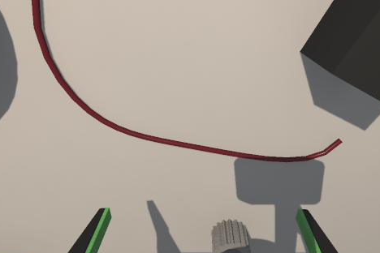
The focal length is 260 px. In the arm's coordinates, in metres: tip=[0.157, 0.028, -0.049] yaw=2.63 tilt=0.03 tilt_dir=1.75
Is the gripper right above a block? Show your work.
Block: pixel (367, 47)
Going straight down, the gripper lands at: (202, 162)
Error right in the picture: about 0.059 m
Error up in the picture: about 0.078 m
Picture right, in the arm's axes = (cos(yaw), sin(yaw)) = (cos(2.63), sin(2.63)) = (-0.872, 0.490)
Picture up, in the arm's axes = (-sin(yaw), cos(yaw)) = (-0.490, -0.872)
Move = error right * picture right + error up * picture up = 0.059 * (-0.872, 0.490) + 0.078 * (-0.490, -0.872) = (-0.090, -0.039) m
New position = tip + move = (0.157, 0.028) + (-0.090, -0.039) = (0.067, -0.011) m
Distance to move = sqrt((-0.090)^2 + (-0.039)^2) = 0.098 m
Lined up (within 0.02 m)? 0.098 >= 0.02, so no
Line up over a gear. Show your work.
Gear: pixel (230, 239)
Going straight down, the gripper lands at: (202, 162)
Error right in the picture: about 0.020 m
Error up in the picture: about -0.054 m
Picture right, in the arm's axes = (cos(yaw), sin(yaw)) = (cos(2.63), sin(2.63)) = (-0.872, 0.490)
Picture up, in the arm's axes = (-sin(yaw), cos(yaw)) = (-0.490, -0.872)
Move = error right * picture right + error up * picture up = 0.020 * (-0.872, 0.490) + (-0.054) * (-0.490, -0.872) = (0.009, 0.057) m
New position = tip + move = (0.157, 0.028) + (0.009, 0.057) = (0.166, 0.085) m
Distance to move = sqrt(0.009^2 + 0.057^2) = 0.058 m
Lined up to begin with (within 0.02 m)? 0.058 >= 0.02, so no
